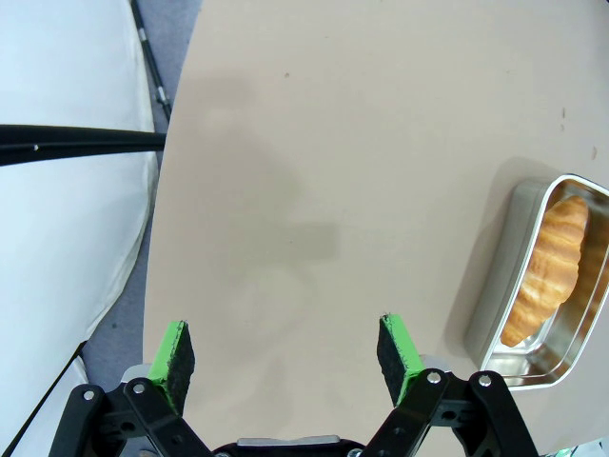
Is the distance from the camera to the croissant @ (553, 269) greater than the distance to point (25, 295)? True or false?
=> False.
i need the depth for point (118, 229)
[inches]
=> About 40 in.
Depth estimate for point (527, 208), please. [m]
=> About 0.22 m.
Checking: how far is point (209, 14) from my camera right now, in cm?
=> About 21 cm.
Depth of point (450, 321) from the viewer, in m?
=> About 0.28 m.
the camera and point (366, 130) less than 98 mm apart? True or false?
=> False.
